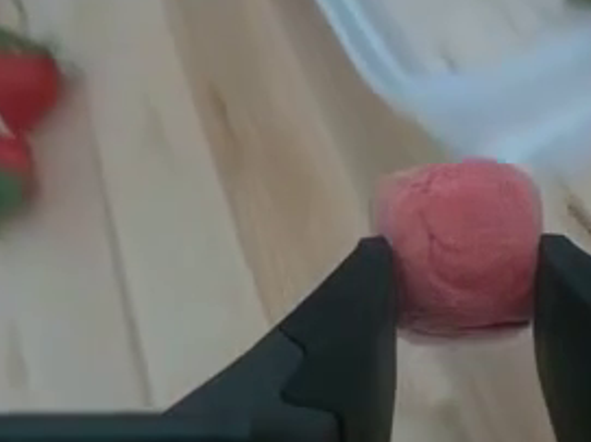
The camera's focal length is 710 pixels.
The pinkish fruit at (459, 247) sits 10 centimetres from the camera.
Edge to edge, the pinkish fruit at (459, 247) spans 2 centimetres.
